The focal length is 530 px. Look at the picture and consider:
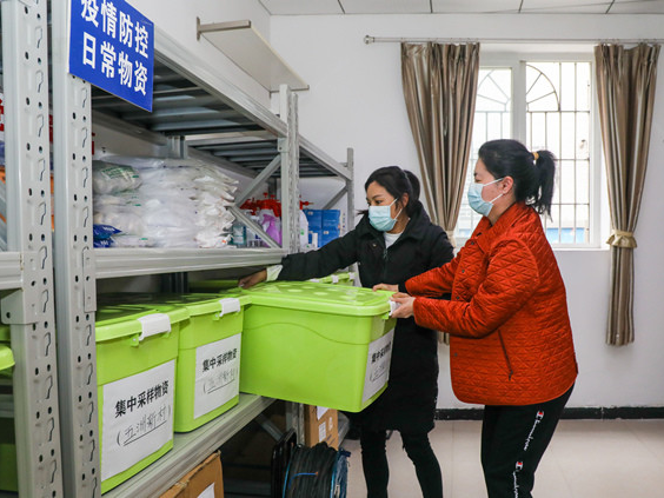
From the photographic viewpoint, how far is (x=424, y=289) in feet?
6.66

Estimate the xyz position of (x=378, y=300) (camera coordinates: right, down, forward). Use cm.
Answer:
(13, 15, 154)

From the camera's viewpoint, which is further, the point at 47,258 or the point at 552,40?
the point at 552,40

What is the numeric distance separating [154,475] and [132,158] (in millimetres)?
899

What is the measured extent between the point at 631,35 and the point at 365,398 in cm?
360

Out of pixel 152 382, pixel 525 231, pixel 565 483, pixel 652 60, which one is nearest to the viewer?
pixel 152 382

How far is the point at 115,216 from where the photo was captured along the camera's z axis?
132cm

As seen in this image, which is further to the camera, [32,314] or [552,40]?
[552,40]

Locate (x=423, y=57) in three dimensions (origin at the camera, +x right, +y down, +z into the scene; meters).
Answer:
(0.64, -1.34, 3.75)

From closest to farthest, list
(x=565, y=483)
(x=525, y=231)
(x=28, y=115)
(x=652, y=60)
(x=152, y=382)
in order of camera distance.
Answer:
1. (x=28, y=115)
2. (x=152, y=382)
3. (x=525, y=231)
4. (x=565, y=483)
5. (x=652, y=60)

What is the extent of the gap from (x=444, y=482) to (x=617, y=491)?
2.75ft

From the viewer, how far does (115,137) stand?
6.35ft

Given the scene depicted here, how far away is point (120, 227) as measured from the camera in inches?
52.3

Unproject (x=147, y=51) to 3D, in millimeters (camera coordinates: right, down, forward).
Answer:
(-359, -386, 1042)

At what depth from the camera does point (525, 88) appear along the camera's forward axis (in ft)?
13.2

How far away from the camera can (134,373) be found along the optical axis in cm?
103

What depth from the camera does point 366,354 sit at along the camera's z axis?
1.46 meters

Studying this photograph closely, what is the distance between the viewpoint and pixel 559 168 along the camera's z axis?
403 centimetres

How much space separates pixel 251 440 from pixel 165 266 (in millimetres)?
1402

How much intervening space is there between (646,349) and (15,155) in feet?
13.7

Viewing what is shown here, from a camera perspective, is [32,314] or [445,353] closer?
[32,314]

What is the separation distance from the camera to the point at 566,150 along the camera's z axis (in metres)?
4.05

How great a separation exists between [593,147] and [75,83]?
395 cm
